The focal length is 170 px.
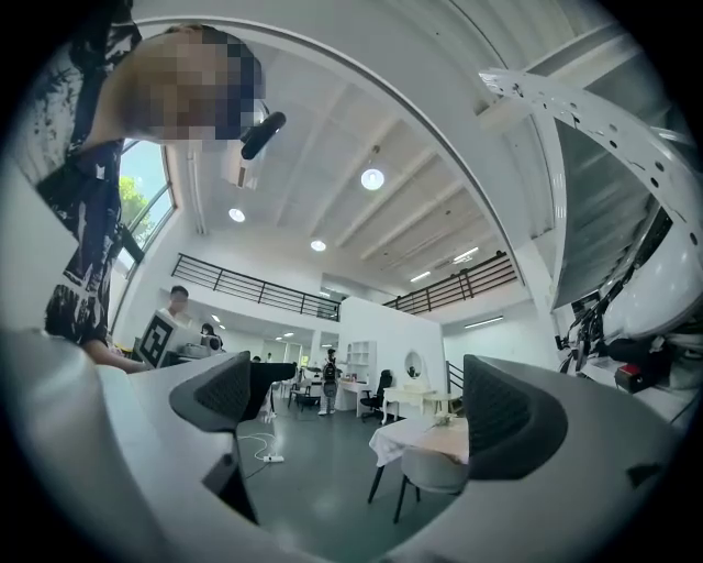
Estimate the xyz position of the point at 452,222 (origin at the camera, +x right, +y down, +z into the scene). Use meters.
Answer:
(4.072, -2.287, 6.010)

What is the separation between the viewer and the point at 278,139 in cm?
362.0

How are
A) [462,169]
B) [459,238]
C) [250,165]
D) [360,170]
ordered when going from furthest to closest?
[459,238]
[360,170]
[250,165]
[462,169]

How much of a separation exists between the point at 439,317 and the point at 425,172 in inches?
183.54

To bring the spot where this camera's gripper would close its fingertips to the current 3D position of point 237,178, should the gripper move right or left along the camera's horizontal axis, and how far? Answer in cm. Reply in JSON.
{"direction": "left", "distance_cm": 284.9}

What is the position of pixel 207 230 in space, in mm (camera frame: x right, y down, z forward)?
(-5615, -1879, 5127)

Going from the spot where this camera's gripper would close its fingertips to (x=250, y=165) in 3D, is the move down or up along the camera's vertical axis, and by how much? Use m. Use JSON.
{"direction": "up", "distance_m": 2.707}

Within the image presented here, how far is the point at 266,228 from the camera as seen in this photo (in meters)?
6.582

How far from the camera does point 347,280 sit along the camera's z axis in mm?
8029

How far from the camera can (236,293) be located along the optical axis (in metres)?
5.162

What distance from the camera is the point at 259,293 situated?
5.596 metres

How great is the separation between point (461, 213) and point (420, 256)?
2961mm

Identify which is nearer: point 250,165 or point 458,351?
point 250,165

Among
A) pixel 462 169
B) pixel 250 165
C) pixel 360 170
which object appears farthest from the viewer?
pixel 360 170

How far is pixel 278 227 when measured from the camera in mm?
6847

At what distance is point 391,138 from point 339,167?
5.799ft

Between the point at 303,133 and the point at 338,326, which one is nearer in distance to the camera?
the point at 303,133

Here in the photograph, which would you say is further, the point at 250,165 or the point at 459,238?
the point at 459,238

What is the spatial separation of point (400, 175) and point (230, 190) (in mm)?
5662

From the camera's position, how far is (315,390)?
157.01 inches

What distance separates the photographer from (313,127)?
11.244ft

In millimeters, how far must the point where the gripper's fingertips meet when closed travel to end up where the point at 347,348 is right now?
5872

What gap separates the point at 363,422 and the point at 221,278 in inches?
242.04

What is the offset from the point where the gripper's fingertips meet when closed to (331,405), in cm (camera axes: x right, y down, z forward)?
(-53.9, 326.9, 364.6)

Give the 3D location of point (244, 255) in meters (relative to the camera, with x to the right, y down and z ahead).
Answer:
(-4.128, -0.890, 5.729)

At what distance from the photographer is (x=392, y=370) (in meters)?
3.770

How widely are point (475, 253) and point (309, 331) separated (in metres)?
8.158
